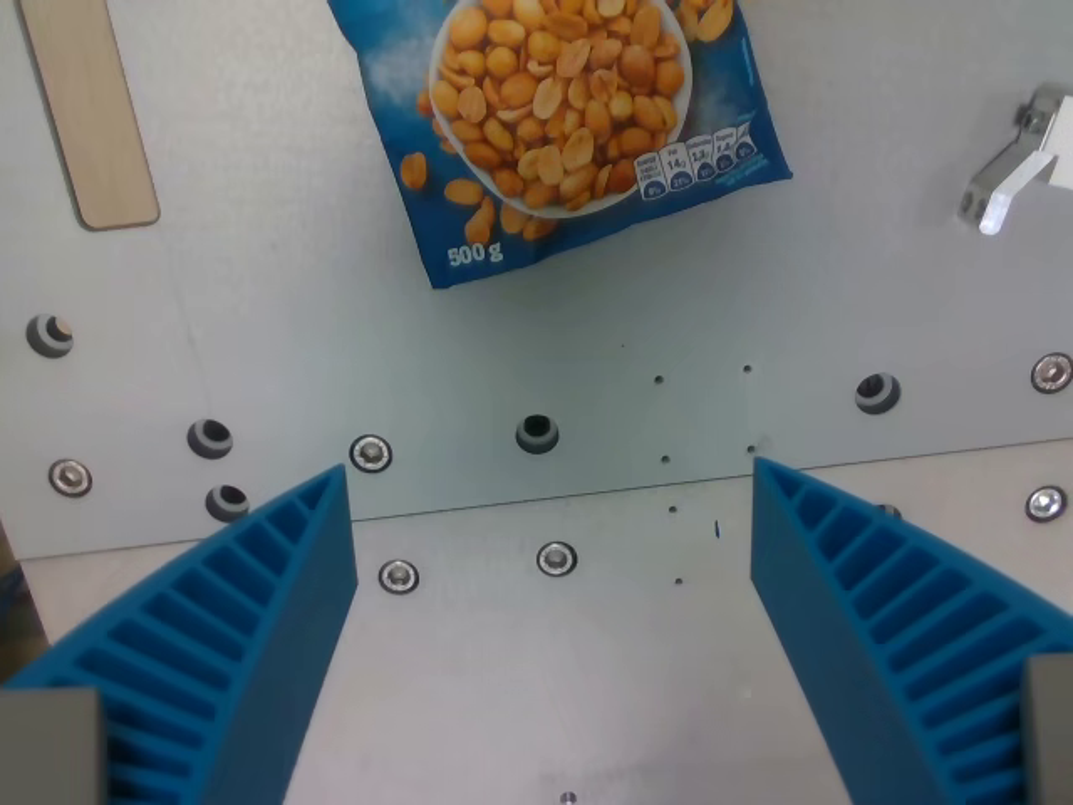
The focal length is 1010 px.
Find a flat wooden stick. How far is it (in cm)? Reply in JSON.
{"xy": [93, 109], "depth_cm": 36.9}
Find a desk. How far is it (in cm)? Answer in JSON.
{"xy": [939, 252], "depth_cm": 39.5}
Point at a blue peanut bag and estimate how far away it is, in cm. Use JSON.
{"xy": [560, 124], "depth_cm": 34.8}
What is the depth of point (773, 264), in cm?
39.6
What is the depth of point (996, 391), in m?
0.419
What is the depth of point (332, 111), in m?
0.370
